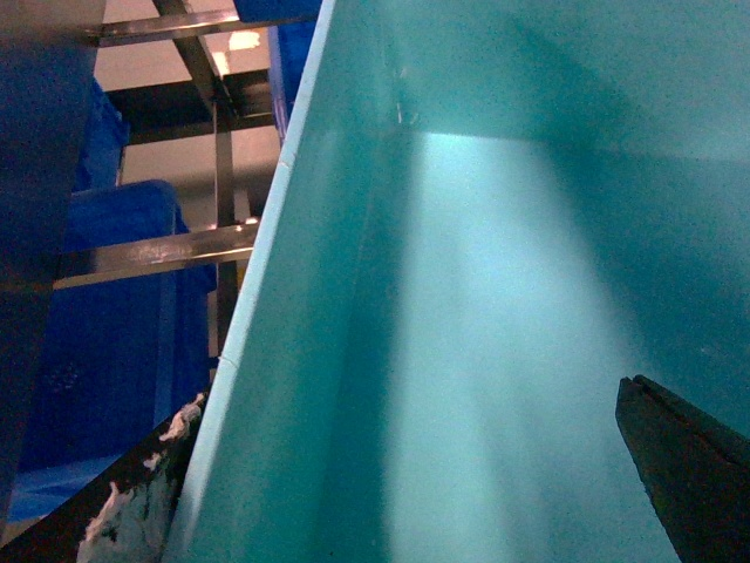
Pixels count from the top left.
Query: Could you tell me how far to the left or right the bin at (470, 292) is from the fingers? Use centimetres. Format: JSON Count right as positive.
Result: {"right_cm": 3.0}
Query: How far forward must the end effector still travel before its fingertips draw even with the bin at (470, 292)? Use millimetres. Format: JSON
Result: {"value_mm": 106}
